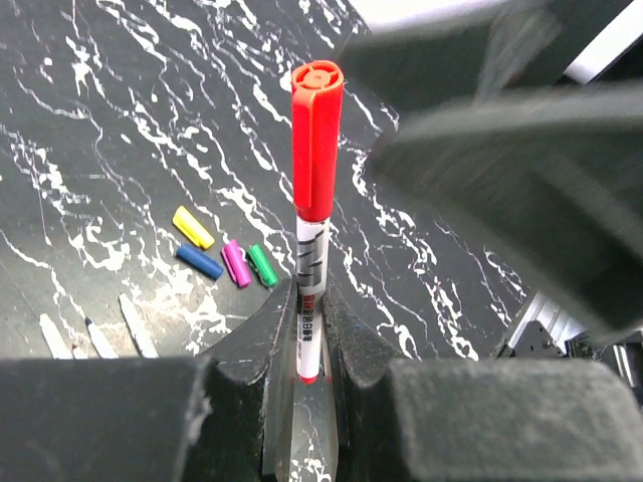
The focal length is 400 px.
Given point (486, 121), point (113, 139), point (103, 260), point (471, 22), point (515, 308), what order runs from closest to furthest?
1. point (486, 121)
2. point (471, 22)
3. point (103, 260)
4. point (113, 139)
5. point (515, 308)

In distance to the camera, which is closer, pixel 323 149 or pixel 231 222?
pixel 323 149

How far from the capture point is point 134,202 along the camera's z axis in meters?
0.335

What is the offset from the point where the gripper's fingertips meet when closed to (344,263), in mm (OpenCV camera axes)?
(33, 2, 270)

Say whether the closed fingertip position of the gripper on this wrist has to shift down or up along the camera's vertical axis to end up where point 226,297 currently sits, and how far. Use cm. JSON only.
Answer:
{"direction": "down", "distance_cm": 2.8}

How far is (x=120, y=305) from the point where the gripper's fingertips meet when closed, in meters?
0.210

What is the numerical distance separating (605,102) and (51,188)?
0.351m

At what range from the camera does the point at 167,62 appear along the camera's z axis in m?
0.411

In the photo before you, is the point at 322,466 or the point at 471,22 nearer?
the point at 471,22

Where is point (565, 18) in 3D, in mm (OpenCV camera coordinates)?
(73, -66, 114)

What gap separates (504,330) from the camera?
504 millimetres

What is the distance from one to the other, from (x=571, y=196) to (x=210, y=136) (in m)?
0.367

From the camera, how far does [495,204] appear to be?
88 mm

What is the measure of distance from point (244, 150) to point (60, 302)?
0.223 metres

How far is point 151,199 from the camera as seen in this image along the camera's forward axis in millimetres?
344

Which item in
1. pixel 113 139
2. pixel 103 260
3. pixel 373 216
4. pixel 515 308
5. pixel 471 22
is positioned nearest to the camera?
pixel 471 22

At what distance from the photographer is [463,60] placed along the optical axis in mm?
132

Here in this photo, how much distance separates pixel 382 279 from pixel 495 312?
0.183 m

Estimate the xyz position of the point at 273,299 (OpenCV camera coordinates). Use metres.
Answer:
(-0.013, 0.018, 0.126)

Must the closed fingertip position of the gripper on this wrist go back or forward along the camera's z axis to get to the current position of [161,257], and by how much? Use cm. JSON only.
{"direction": "forward", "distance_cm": 17.9}

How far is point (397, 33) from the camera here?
4.98 inches

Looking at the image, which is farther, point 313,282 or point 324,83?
point 313,282

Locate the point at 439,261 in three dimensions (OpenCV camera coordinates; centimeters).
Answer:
(15.7, 2.3, 49.4)

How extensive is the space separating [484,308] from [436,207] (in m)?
0.463

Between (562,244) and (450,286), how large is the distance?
1.334 ft

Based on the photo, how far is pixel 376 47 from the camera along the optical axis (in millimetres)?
128

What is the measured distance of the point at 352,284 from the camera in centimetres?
41.3
